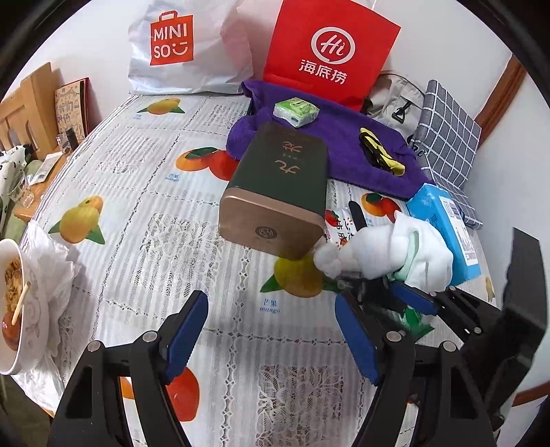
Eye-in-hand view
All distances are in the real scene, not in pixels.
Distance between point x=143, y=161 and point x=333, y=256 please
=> Around 24.6 centimetres.
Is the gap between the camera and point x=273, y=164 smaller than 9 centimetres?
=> No.
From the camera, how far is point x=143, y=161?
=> Around 21.6 centimetres.
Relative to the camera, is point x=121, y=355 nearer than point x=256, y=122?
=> Yes.
